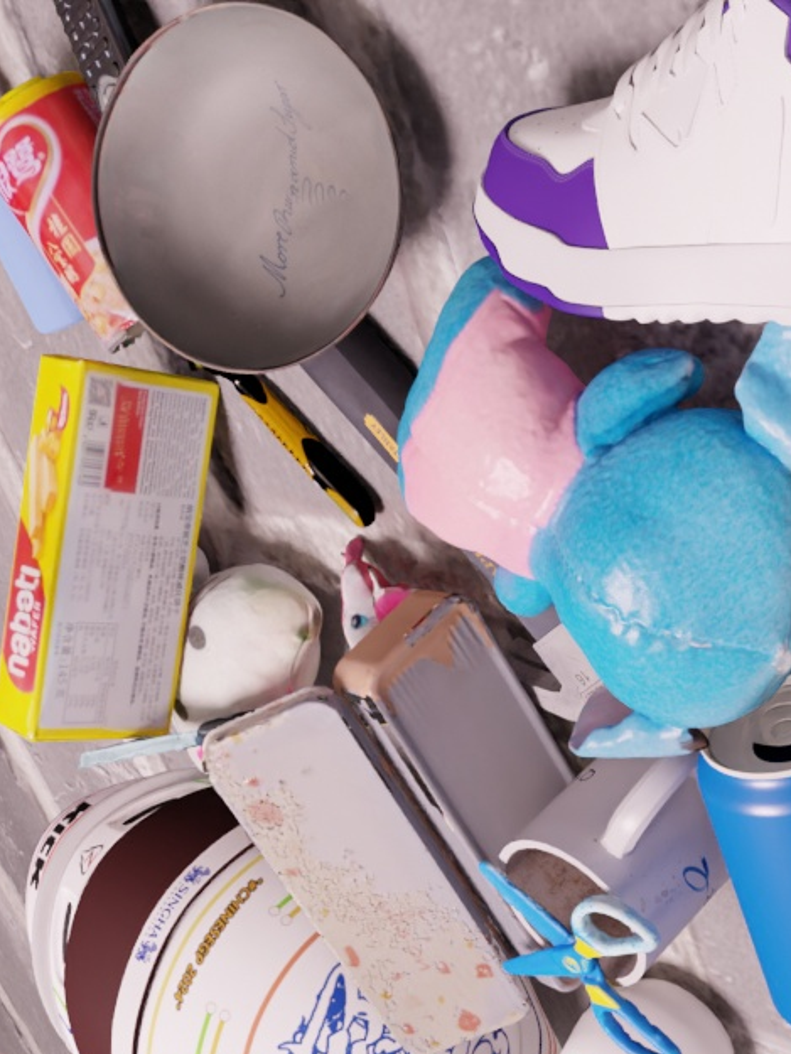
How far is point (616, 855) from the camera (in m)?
0.664
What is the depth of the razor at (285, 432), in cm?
80.1
